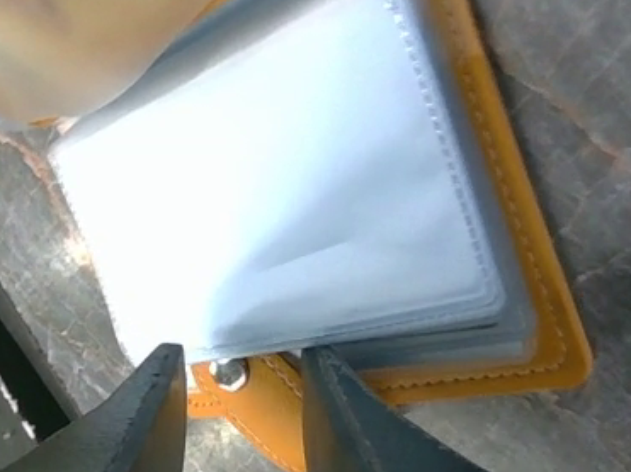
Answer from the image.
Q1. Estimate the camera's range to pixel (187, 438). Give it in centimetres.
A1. 19.7 cm

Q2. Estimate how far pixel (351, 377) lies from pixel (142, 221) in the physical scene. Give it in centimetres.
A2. 6.1 cm

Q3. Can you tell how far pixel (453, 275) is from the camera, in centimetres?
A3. 12.2 cm

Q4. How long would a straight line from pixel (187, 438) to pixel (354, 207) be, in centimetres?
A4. 10.1 cm

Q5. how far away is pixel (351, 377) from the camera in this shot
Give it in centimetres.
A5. 11.9 cm

